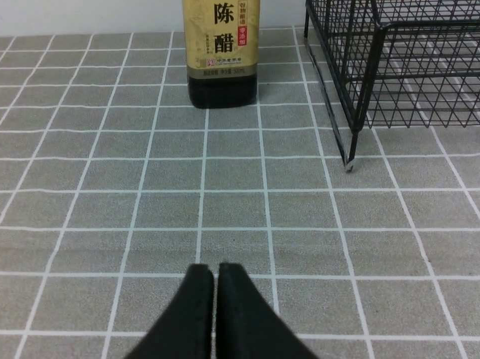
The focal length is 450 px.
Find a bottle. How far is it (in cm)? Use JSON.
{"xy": [219, 19], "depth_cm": 36.1}
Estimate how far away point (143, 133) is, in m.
0.398
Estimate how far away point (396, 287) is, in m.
0.273
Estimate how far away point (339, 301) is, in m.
0.267
